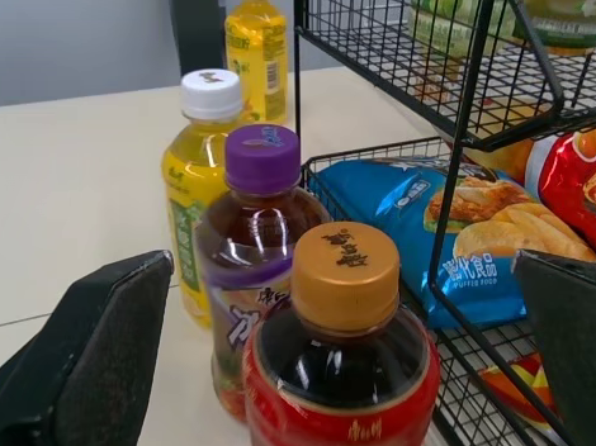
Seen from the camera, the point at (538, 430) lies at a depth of 9.3 inches.
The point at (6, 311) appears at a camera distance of 12.9 inches.
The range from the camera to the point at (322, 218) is 8.4 inches.
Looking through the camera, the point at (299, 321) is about 5.8 inches away.
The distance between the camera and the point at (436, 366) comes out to 5.9 inches.
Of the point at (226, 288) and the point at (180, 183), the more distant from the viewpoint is the point at (180, 183).
